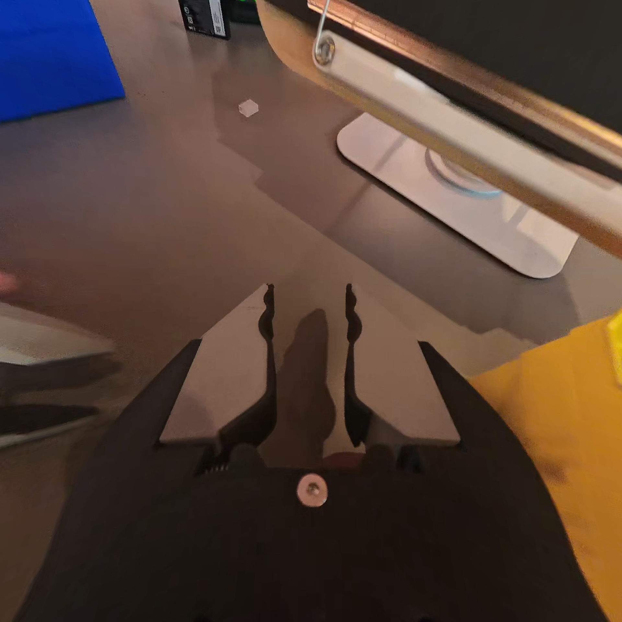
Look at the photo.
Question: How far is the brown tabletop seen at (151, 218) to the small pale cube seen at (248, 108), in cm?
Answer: 14.8

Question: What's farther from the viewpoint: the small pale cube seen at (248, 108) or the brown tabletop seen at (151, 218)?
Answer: small pale cube

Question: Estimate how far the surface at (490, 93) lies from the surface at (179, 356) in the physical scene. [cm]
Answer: 17.9

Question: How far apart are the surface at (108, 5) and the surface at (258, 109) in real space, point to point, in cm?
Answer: 24.2

